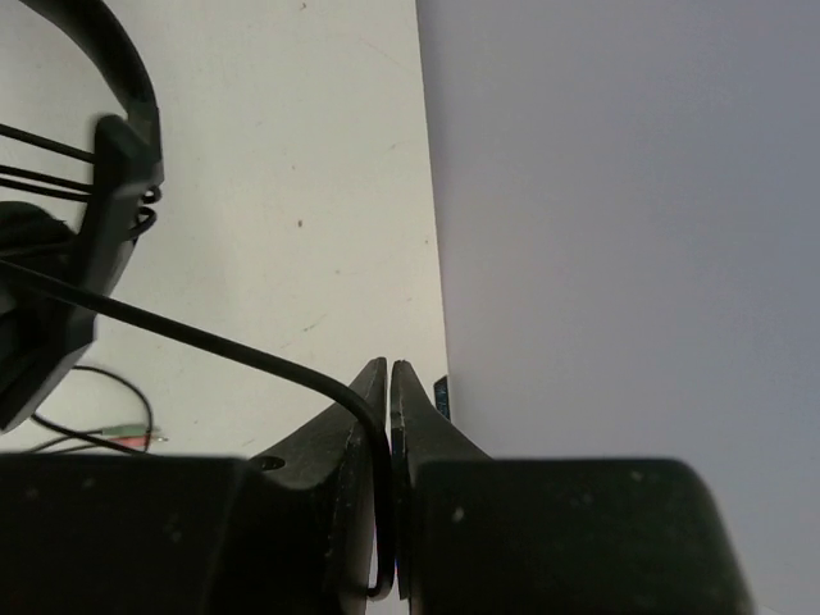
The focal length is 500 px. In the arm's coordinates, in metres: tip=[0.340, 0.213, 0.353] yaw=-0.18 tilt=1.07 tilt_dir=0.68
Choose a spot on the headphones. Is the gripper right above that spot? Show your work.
Headphones: at (46, 333)
Where the gripper would land: (49, 287)
Gap right in the image: about -0.065 m
Gap up in the image: about 0.011 m (measured in the arm's xy plane; from this camera angle, the point appears below the landing spot)
Image right, in the arm's axes = (cos(yaw), sin(yaw)) = (cos(-0.18), sin(-0.18)) = (0.984, -0.179)
Image up, in the arm's axes = (-sin(yaw), cos(yaw)) = (0.179, 0.984)
Move = gap right * image right + gap up * image up = -0.065 * (0.984, -0.179) + 0.011 * (0.179, 0.984) = (-0.062, 0.022) m
Goal = tip + move = (0.340, 0.213) + (-0.062, 0.022) = (0.278, 0.235) m
Distance to move = sqrt((-0.062)^2 + 0.022^2) = 0.066 m
Lined up (within 0.02 m)? 0.066 >= 0.02, so no
